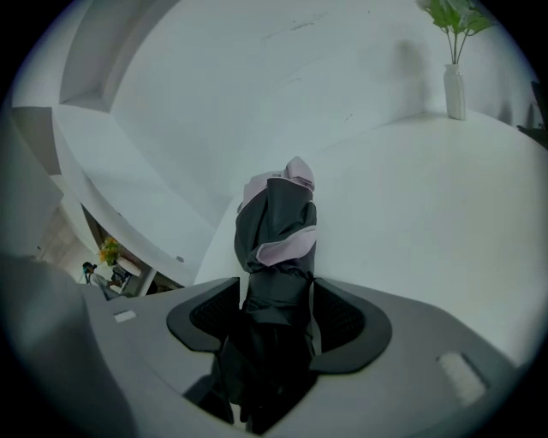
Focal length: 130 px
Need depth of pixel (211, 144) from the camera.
29.3cm.
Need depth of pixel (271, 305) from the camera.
7.9cm.
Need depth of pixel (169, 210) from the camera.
37.1cm.
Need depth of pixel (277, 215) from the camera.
10.5cm.
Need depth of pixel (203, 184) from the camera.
38.0cm.
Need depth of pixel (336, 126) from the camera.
24.7cm.
